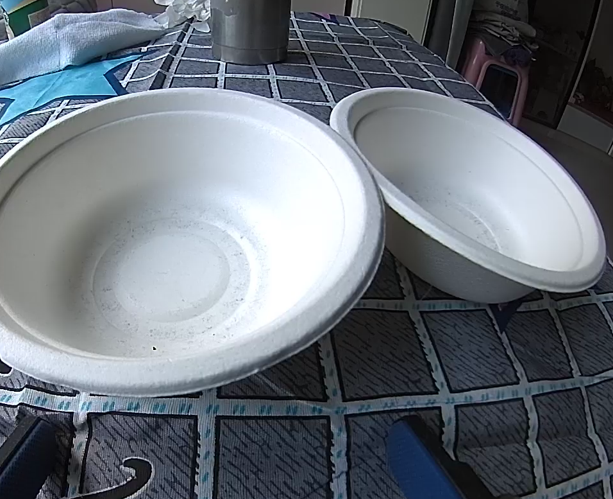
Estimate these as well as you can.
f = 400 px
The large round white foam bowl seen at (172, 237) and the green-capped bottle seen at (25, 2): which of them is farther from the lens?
The green-capped bottle, I'd say.

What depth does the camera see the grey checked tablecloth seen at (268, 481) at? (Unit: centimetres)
I'd say 11.1 centimetres.

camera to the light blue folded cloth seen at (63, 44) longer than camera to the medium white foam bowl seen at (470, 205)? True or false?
true

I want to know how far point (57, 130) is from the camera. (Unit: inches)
Approximately 5.5 inches.

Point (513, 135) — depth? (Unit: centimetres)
It's roughly 20.5 centimetres from the lens.

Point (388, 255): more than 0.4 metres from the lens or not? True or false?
false

